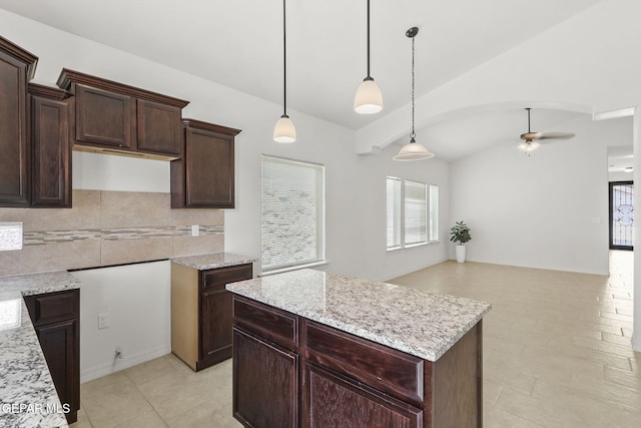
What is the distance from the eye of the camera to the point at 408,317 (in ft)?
4.58

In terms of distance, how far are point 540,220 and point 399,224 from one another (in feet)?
12.4

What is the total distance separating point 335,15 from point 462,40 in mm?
1644

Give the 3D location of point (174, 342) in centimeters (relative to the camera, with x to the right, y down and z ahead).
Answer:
(-145, 128, 309)

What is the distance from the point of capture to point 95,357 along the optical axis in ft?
8.79

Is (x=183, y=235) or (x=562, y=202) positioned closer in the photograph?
(x=183, y=235)

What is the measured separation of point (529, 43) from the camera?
3.75 metres

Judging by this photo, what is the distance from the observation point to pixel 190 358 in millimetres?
2848

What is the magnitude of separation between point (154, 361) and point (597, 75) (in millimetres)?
5469

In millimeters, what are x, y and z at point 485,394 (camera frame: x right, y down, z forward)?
(1295, 1417, 2439)

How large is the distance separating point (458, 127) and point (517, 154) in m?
2.65

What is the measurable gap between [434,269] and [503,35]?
528 centimetres

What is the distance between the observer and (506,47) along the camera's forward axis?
3799mm

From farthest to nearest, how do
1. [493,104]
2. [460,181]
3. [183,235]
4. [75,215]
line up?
1. [460,181]
2. [493,104]
3. [183,235]
4. [75,215]

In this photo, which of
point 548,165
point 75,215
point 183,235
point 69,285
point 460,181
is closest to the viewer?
point 69,285

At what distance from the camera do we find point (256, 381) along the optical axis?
5.86 feet

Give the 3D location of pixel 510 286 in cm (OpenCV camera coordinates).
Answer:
(360, 137, 589)

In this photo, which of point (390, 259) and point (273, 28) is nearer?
point (273, 28)

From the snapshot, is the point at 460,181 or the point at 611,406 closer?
the point at 611,406

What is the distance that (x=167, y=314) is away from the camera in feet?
10.3

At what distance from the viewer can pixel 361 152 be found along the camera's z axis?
5.34 metres

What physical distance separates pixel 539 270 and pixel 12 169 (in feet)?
30.0

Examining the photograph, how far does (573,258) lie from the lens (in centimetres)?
717
